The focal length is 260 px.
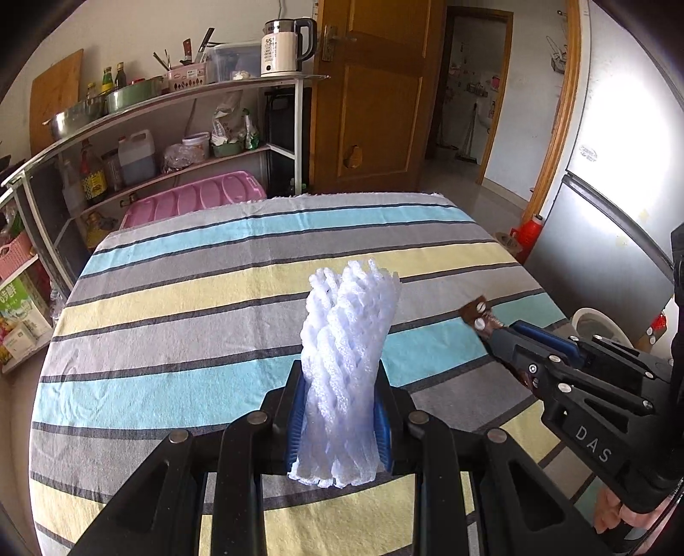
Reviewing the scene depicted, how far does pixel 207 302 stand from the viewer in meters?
0.212

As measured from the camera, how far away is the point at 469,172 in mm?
2445

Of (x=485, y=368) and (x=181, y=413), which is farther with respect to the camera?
(x=485, y=368)

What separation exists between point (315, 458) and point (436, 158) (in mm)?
3258

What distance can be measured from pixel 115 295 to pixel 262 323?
0.601 ft

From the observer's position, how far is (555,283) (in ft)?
1.952

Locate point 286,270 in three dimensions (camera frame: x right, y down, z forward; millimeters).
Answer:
(-50, -27, 246)

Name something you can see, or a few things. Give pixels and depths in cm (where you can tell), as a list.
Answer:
- metal shelf rack (175,172): 83.4 cm
- striped tablecloth (193,300): 21.3 cm
- kettle (287,47)
- wooden door (376,94): 95.4 cm
- sachet (477,314)
- pink plastic lid (193,201): 75.6 cm

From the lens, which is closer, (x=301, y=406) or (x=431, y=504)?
(x=431, y=504)

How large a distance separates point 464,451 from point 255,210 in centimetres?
34.6

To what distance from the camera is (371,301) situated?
0.392ft

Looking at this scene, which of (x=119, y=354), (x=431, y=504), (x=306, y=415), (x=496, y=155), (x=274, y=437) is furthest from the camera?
(x=496, y=155)

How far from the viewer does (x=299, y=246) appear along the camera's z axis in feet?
0.909

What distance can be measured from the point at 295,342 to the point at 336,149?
113.4 centimetres

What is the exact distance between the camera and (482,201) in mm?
1823

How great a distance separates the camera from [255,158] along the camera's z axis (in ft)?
3.602

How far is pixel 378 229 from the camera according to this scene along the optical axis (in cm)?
31.3

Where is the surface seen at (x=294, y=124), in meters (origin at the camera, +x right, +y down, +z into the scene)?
(-0.160, -0.632, 0.789)
